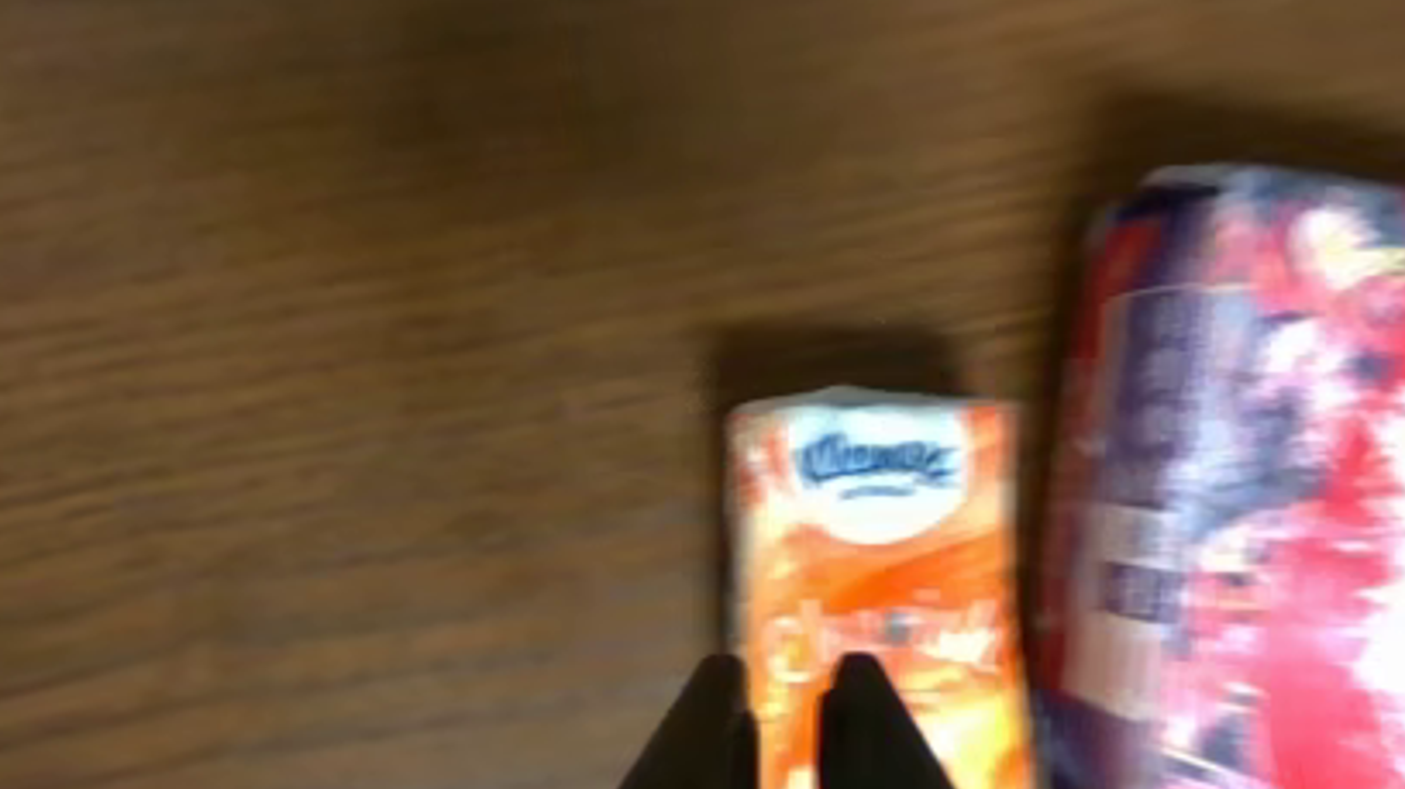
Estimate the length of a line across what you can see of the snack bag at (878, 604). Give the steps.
Physical span ≈ 4.9 cm
Edges: (741, 612), (1009, 598)
Span in the image = √((1009 − 741)² + (612 − 598)²) = 268 px
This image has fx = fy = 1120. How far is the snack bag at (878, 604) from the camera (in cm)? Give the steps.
Distance from the camera = focal length × physical span / span in the image = 1120 × 4.9 / 268 = 20.5 cm
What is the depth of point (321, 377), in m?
0.21
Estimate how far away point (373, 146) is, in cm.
22.1
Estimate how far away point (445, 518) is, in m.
0.21
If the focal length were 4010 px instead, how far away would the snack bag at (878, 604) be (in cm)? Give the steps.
Distance from the camera = focal length × physical span / span in the image = 4010 × 4.9 / 268 = 73.3 cm
